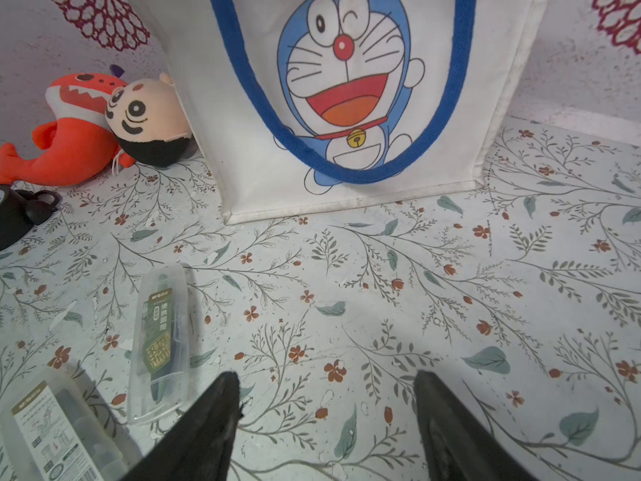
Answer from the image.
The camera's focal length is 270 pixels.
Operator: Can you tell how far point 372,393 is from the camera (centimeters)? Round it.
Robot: Approx. 21 centimeters
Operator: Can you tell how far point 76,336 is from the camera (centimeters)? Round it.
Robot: Approx. 27 centimeters
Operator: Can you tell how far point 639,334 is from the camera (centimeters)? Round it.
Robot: Approx. 21 centimeters
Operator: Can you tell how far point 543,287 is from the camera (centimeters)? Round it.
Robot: Approx. 24 centimeters
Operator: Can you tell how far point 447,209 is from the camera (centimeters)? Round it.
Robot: Approx. 31 centimeters
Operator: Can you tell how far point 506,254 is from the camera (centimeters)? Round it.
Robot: Approx. 26 centimeters
